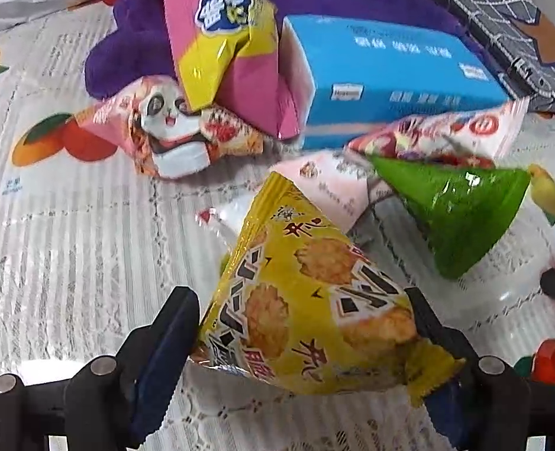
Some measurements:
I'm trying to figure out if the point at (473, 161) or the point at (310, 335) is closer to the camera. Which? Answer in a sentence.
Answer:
Comparing how far the point at (473, 161) and the point at (310, 335) are from the camera, the nearer is the point at (310, 335).
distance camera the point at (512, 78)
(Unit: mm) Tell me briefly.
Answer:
The point at (512, 78) is at a depth of 315mm.
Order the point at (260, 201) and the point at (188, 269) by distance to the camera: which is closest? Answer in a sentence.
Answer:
Out of the point at (260, 201) and the point at (188, 269), closest to the camera is the point at (260, 201).
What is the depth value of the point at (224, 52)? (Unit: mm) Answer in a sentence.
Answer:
From where the picture was taken, the point at (224, 52) is about 170mm away.
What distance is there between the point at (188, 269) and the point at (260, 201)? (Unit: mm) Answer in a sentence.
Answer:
The direct distance between the point at (188, 269) and the point at (260, 201) works out to 75mm.
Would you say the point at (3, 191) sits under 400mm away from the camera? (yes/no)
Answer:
yes
